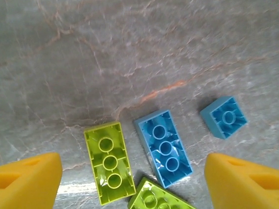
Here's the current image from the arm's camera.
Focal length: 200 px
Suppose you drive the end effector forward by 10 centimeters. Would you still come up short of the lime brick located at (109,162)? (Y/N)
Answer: N
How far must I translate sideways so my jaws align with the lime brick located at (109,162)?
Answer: Best guess: 2.1 centimeters left.
